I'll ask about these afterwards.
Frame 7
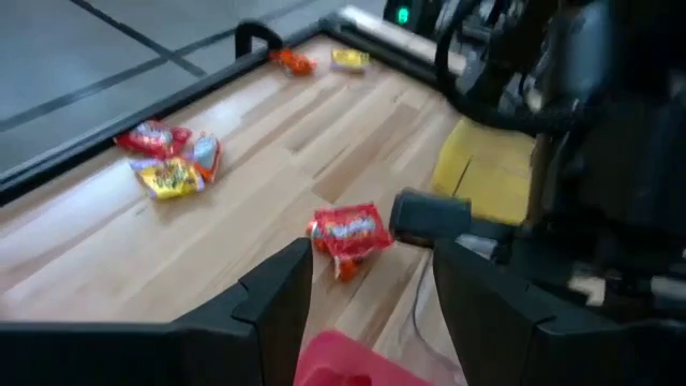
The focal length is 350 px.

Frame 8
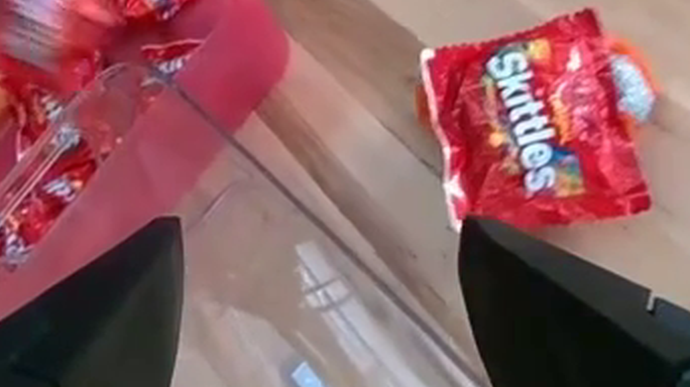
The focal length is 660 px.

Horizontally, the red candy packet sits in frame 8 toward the right.
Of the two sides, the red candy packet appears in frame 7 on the left.
